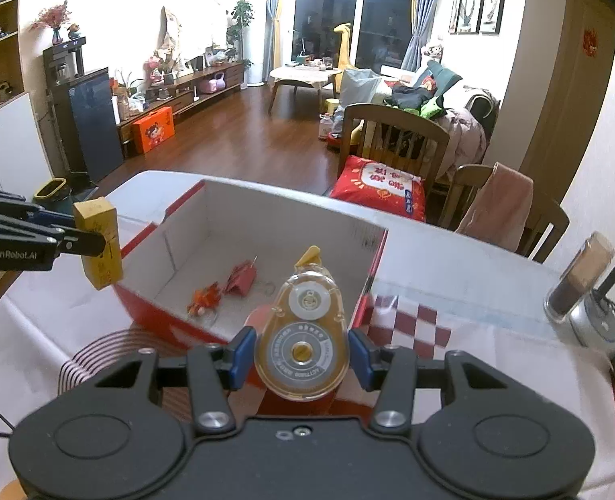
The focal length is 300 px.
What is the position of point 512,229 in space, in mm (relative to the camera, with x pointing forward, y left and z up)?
(826, -685, 76)

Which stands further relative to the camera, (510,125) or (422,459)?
(510,125)

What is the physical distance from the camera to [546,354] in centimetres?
34.9

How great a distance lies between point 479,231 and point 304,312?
92.5cm

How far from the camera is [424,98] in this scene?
67.58 inches

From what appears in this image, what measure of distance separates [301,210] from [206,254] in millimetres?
169

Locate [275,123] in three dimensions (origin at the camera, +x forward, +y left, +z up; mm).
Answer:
(2991, 341, 1356)

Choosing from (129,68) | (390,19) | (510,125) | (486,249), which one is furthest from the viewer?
(390,19)

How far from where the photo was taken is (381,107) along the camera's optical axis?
3.682 feet

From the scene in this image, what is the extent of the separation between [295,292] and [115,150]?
2.692m

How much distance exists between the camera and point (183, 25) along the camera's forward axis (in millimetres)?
2503

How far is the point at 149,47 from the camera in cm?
229.7

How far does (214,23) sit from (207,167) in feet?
8.371

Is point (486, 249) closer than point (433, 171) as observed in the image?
Yes

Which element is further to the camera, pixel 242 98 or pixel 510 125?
pixel 242 98

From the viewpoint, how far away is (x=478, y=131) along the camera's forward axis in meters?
1.505

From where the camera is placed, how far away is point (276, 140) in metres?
2.661

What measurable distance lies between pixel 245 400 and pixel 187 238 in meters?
0.253

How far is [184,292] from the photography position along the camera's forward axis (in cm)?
39.6

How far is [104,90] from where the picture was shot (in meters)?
1.712

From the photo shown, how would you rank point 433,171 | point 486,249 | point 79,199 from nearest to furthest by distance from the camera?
point 486,249 → point 433,171 → point 79,199

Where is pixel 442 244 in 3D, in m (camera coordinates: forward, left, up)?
(0.526, -0.255, 0.013)

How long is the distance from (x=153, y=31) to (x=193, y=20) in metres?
0.629
